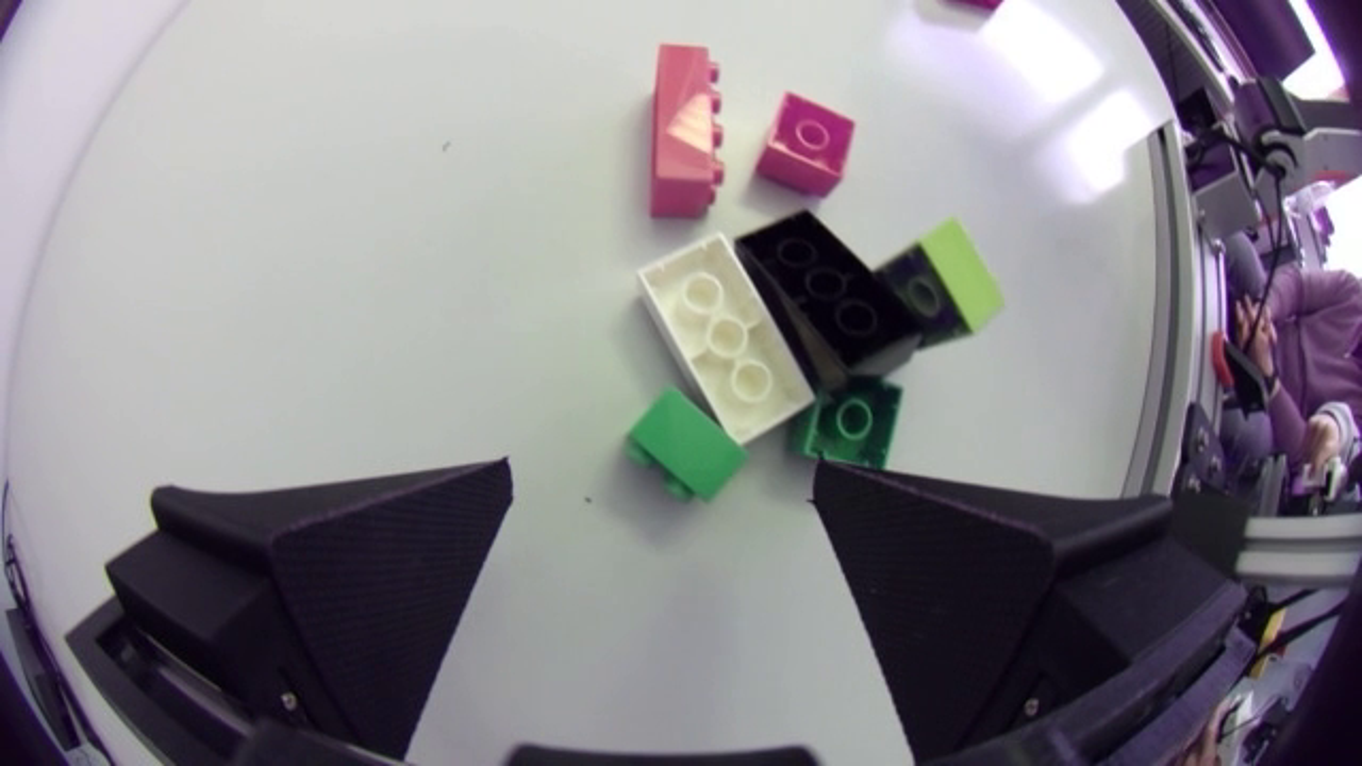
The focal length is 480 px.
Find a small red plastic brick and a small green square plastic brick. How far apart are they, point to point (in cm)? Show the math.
Small red plastic brick: pixel (801, 162), depth ≈ 16.5 cm
Small green square plastic brick: pixel (677, 443), depth ≈ 13.6 cm
Gap in the image plane ≈ 10.7 cm
Depth gap = 16.5 - 13.6 = 2.9 cm
Distance = √(gap in the image plane² + depth gap²) = √(10.7² + 2.9²) = 11.1 cm
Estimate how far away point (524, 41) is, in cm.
19.1
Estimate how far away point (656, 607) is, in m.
0.156
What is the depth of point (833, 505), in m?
0.100
